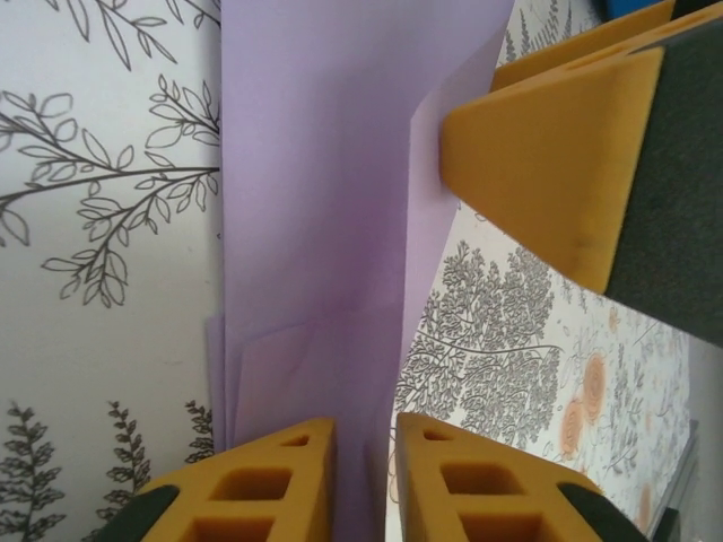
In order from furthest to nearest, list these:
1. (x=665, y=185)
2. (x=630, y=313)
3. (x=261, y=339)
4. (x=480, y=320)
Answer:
1. (x=630, y=313)
2. (x=480, y=320)
3. (x=261, y=339)
4. (x=665, y=185)

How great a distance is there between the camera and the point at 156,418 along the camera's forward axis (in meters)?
0.075

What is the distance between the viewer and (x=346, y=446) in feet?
0.316

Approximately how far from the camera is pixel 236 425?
0.084 m

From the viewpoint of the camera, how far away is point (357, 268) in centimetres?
10.2

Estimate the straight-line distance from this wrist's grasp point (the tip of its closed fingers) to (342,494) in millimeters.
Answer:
15

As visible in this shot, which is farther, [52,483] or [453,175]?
[453,175]

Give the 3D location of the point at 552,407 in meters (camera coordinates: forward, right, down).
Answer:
(0.206, 0.091, 0.063)

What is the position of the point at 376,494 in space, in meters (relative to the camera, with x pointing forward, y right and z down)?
(0.097, 0.004, 0.049)

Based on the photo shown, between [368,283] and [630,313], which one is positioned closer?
[368,283]

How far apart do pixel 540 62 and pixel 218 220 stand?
4.21 inches

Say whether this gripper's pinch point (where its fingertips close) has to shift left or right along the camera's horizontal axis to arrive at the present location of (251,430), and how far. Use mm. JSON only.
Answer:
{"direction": "left", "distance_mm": 22}

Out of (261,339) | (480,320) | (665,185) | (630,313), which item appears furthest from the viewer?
(630,313)

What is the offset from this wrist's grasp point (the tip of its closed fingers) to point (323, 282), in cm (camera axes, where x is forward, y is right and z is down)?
(0.5, -0.9, -3.2)

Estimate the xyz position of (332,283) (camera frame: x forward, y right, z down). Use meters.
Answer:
(0.099, -0.005, 0.003)

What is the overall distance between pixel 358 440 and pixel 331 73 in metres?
0.081

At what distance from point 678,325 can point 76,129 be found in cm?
9.7

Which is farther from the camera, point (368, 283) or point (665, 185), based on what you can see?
point (368, 283)

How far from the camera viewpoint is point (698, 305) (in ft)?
0.217

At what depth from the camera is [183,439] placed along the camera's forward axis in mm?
78

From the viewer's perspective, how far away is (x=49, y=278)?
6.4cm

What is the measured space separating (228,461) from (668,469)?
50.4 cm

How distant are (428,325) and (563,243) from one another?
6.6cm

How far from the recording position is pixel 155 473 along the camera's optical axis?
74 mm

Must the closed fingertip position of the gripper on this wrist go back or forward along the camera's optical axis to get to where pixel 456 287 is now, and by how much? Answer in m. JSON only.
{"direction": "forward", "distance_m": 0.051}

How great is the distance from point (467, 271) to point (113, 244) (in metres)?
0.109

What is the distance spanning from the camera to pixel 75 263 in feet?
0.217
